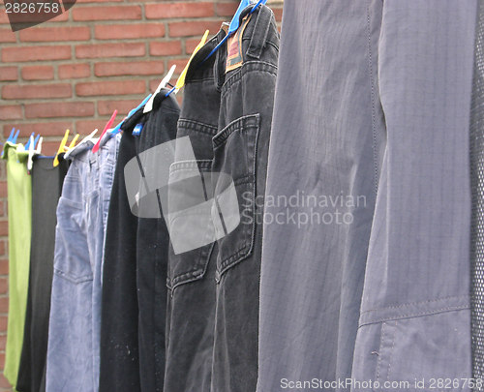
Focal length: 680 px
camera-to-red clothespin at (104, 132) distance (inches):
43.6
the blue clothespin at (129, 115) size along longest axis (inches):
3.4
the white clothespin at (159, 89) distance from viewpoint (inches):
38.4
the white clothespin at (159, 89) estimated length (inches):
3.2
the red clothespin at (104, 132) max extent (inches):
3.1
